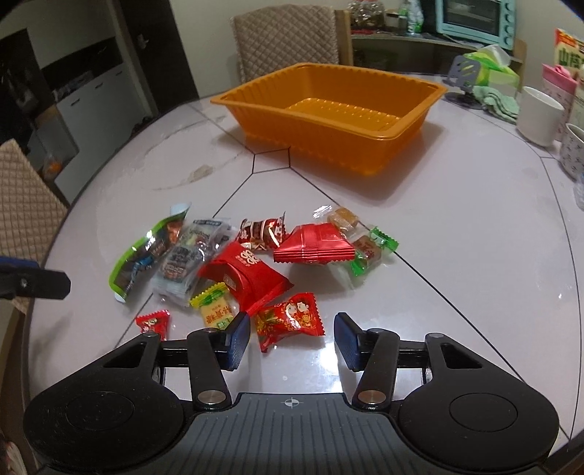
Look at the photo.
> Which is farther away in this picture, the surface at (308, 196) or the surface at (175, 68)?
surface at (175, 68)
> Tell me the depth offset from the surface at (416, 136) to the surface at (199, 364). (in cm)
-25.1
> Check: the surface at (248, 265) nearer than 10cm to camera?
No.
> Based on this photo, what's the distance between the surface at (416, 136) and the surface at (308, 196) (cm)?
19.3
